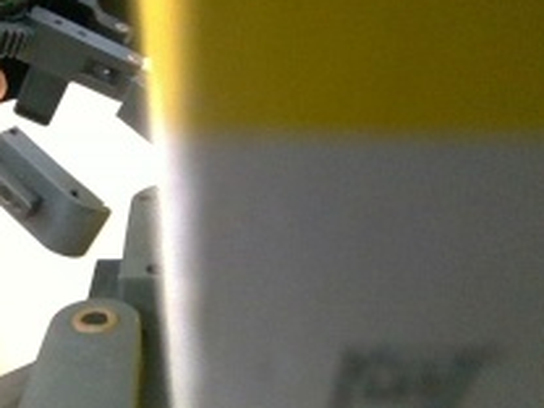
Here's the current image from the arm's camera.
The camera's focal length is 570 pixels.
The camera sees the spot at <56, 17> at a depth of 21.1 cm.
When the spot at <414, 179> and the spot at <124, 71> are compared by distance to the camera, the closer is the spot at <414, 179>.
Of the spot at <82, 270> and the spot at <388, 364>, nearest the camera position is the spot at <388, 364>.
